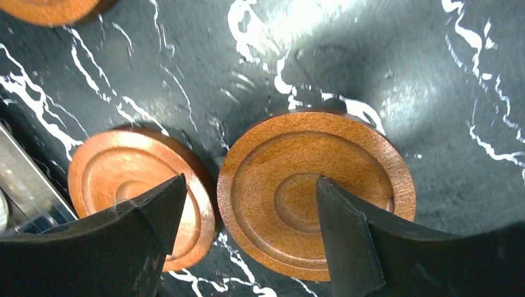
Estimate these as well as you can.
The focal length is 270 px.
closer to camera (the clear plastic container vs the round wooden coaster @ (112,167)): The round wooden coaster.
